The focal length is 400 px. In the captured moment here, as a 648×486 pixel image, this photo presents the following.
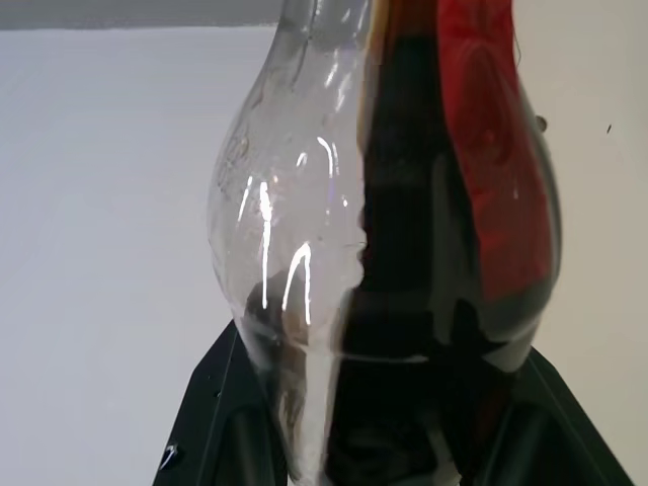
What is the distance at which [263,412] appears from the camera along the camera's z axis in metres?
0.063

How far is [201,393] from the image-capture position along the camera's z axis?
2.63 inches

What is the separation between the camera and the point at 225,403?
64 mm

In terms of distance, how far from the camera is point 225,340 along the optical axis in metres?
0.076

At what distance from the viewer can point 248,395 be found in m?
0.065

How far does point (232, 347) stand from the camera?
0.074 m

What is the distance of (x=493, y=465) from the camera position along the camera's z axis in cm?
6.6

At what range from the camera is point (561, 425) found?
2.56 inches

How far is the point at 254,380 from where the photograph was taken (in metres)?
0.067
